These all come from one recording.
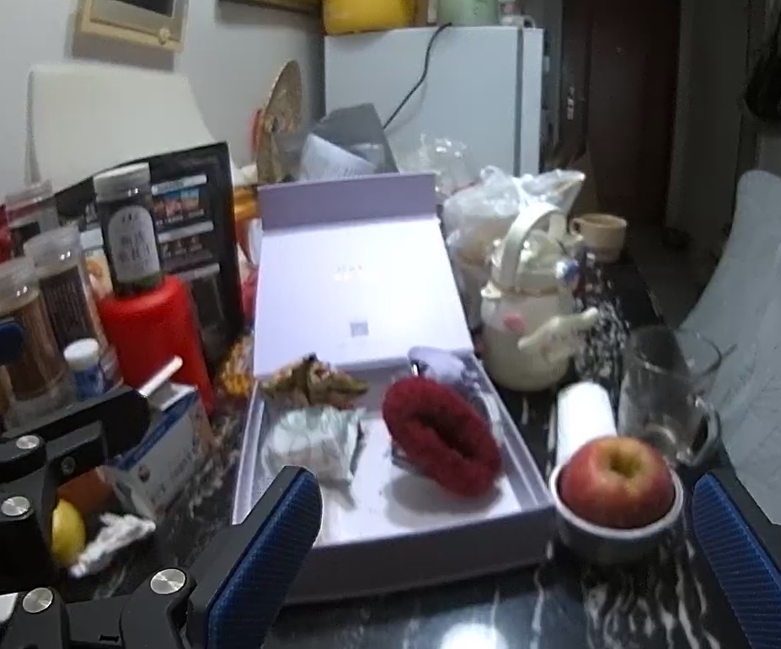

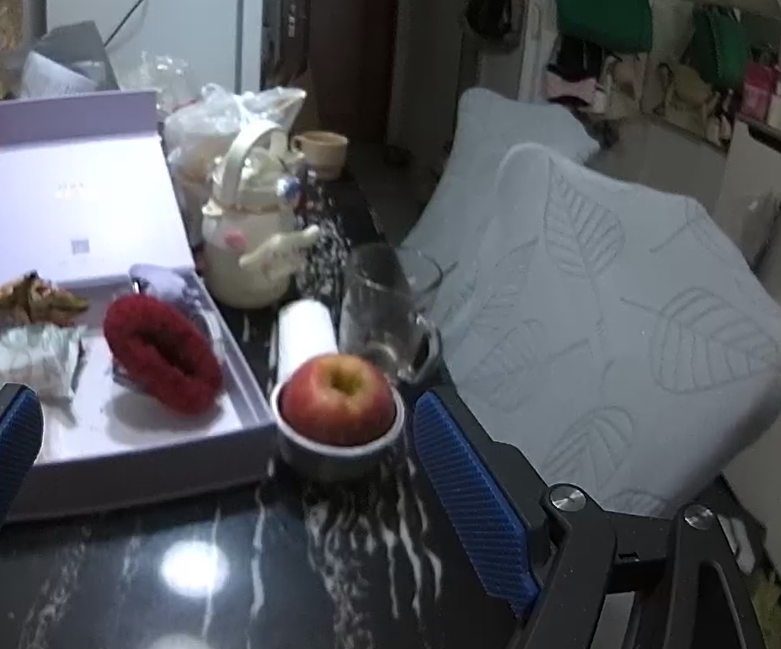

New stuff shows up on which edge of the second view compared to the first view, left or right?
right

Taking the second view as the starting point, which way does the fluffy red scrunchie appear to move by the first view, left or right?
right

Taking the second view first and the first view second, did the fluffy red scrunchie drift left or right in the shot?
right

